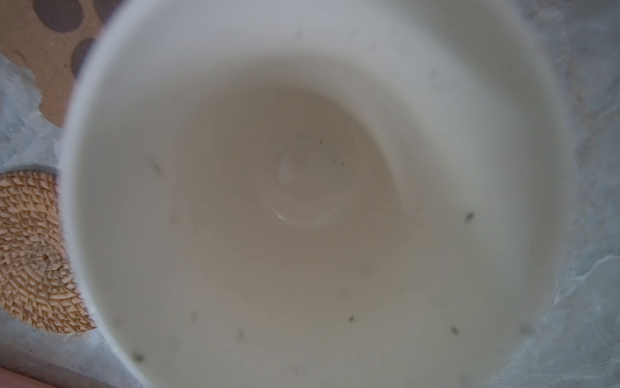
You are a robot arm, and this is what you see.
In terms of distance to the camera, between the spot at (36,265) and the paw-print coaster at pixel (52,56) the larger belongs to the spot at (36,265).
The camera's distance to the spot at (40,153) comes out to 13.4cm.
From the lens, the spot at (297,160) is about 12.9cm away.
From the lens, the spot at (54,140) is about 13.3cm away.
The estimated distance from the paw-print coaster at pixel (52,56) to the spot at (54,140) is 4.4cm.
